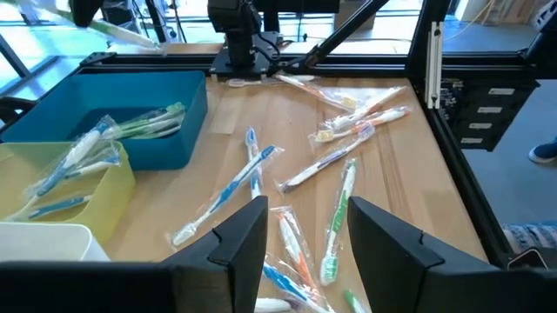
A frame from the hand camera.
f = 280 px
Query: In the picture, is moving to the white bin near x=33, y=242 from the centre a move towards or away from the left edge?
Result: Towards.
Query: Does the part of the white bin near x=33, y=242 fall inside the left half of the frame?
Result: Yes.
